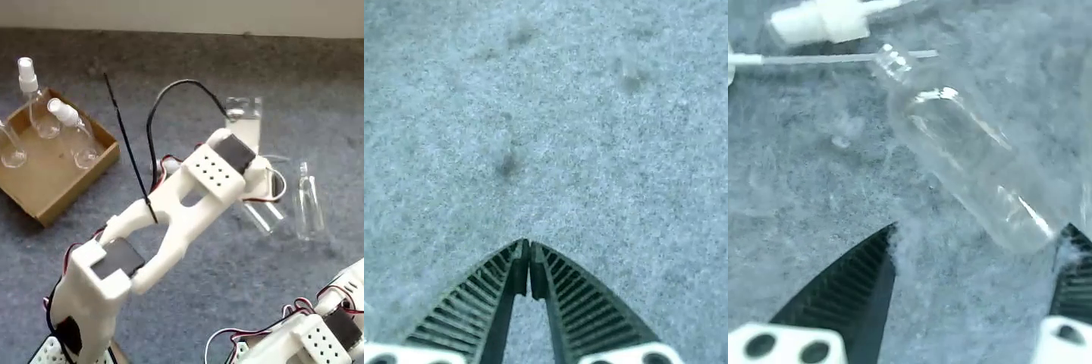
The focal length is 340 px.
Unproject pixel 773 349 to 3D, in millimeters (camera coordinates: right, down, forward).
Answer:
(-29, 35, 72)

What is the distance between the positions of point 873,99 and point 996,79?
0.064 meters

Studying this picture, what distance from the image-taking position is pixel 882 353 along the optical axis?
211 millimetres

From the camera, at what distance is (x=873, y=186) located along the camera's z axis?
184 millimetres

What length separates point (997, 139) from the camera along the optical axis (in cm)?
18.2

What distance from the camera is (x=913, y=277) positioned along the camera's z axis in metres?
0.199

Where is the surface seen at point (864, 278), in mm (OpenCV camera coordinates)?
(-14, 29, 104)

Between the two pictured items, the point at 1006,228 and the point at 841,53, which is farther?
the point at 1006,228

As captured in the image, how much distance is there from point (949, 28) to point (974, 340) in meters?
0.181

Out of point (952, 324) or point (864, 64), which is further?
point (952, 324)

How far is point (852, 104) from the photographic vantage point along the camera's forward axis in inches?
6.80

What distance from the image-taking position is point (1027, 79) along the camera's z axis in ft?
0.579

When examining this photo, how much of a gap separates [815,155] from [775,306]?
3.60 inches

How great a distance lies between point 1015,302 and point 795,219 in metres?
0.138

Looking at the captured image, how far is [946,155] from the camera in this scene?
183 millimetres

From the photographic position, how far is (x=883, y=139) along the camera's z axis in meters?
0.178

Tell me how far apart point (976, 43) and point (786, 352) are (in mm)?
155

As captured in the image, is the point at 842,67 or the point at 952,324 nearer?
the point at 842,67

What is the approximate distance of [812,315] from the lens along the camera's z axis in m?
0.086

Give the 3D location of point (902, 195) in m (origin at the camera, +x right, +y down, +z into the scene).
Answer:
(-0.004, 0.007, 0.186)
